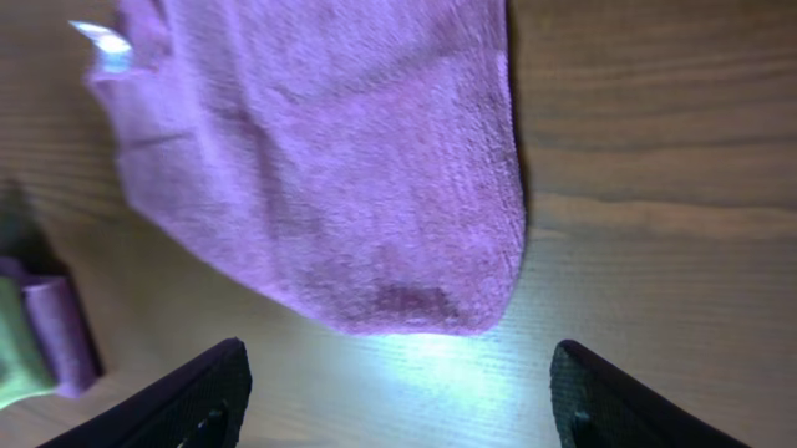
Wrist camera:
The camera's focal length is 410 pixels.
[request] How far would the fingers have to move in a straight line to touch the green cloth at (26, 377)?
[reply] 43.4 cm
